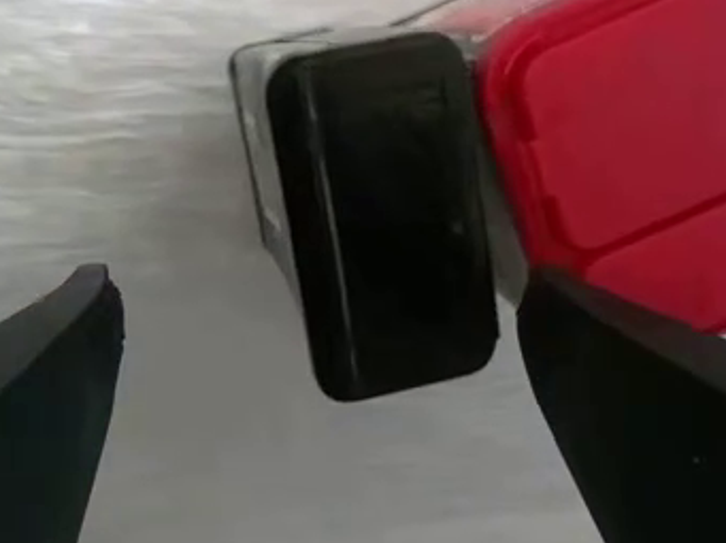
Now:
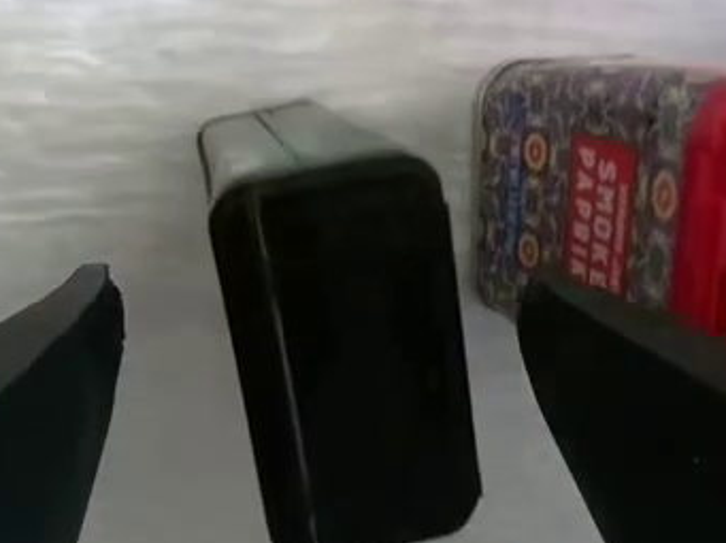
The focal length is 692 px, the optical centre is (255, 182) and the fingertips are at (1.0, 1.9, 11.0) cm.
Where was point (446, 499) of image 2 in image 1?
[470, 341]
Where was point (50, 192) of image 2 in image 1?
[92, 115]
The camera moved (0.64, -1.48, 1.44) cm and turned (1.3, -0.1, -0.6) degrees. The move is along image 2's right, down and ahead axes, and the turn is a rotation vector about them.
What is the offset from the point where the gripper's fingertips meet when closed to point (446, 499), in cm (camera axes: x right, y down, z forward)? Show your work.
Same point in image 1: (470, 341)
Lens distortion: small
With the camera's turn undone = (470, 341) rotated by (-1.3, 0.1, 0.6) degrees = (471, 360)
Shift in y = 360 − 499 = -139 px
Pixels from centre = 360 − 182 = 178 px
Depth = (focal length × move down − pixels from centre × move ahead) ÷ shift = (692 × (-1.48) − 178 × 1.44) ÷ (-139) = (-1024.16 − 256.32) ÷ (-139) = -1280.48 ÷ (-139) = 9.2 cm
Right of the camera = (x − centre x) × depth ÷ focal length = (446 − 255) × 9.2 ÷ 692 = 2.5 cm
Down from the camera = (y − centre y) × depth ÷ focal length = (499 − 182) × 9.2 ÷ 692 = 4.2 cm
Offset = (right, down, depth) − fingertips = (2.5, 4.2, 9.2) − (1.0, 1.9, 11.0) = (1.5, 2.3, -1.8) cm
Between the fingers? maybe
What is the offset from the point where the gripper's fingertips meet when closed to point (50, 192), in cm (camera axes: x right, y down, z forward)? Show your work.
Same point in image 1: (92, 115)
Lens distortion: small
With the camera's turn undone = (92, 115) rotated by (-1.3, 0.1, 0.6) degrees = (94, 129)
Shift in y = 129 − 192 = -63 px
Pixels from centre = 129 − 182 = -53 px
Depth = (focal length × move down − pixels from centre × move ahead) ÷ shift = (692 × (-1.48) − (-53) × 1.44) ÷ (-63) = (-1024.16 − (-76.32)) ÷ (-63) = -947.84 ÷ (-63) = 15.0 cm
Right of the camera = (x − centre x) × depth ÷ focal length = (50 − 255) × 15.0 ÷ 692 = -4.4 cm
Down from the camera = (y − centre y) × depth ÷ focal length = (192 − 182) × 15.0 ÷ 692 = 0.2 cm
Offset = (right, down, depth) − fingertips = (-4.4, 0.2, 15.0) − (1.0, 1.9, 11.0) = (-5.4, -1.7, 4.0) cm
Between the fingers? no
